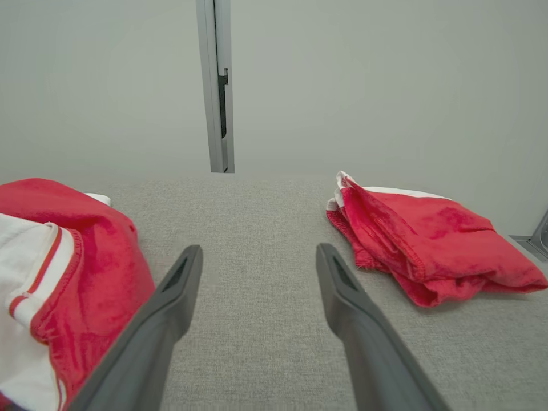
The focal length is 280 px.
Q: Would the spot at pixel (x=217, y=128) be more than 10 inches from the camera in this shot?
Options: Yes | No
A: Yes
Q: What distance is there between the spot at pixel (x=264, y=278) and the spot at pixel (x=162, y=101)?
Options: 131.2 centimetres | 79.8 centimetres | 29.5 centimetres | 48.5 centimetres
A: 48.5 centimetres
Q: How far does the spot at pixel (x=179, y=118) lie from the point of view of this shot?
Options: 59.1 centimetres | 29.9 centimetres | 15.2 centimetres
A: 59.1 centimetres
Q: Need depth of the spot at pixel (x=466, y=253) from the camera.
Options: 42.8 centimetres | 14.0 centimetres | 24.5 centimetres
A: 24.5 centimetres
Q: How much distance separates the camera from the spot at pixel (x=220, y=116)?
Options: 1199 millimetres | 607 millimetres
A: 607 millimetres
